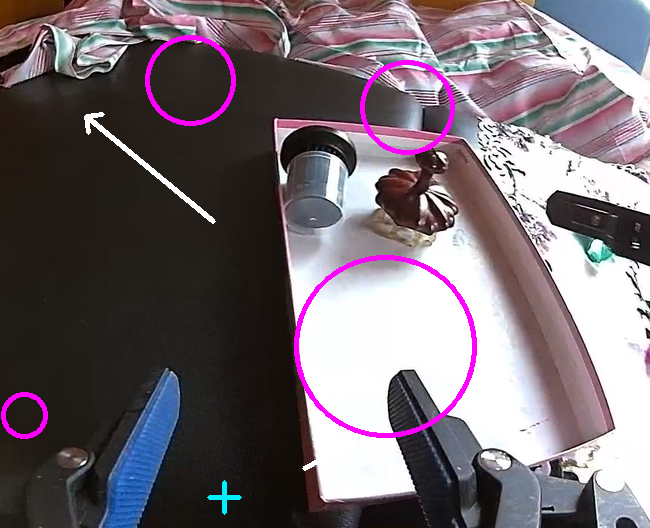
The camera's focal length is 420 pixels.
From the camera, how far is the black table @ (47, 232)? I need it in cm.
Approx. 26.4 cm
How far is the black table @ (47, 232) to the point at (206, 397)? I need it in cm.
Approx. 18.1 cm
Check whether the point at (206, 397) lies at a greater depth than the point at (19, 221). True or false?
False
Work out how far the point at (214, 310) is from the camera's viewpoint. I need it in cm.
Approx. 25.1 cm
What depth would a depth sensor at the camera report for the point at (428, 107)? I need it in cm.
Approx. 51.7 cm
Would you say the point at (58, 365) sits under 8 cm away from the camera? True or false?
False
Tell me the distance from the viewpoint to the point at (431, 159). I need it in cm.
Approx. 27.4 cm
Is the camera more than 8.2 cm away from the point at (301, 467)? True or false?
True
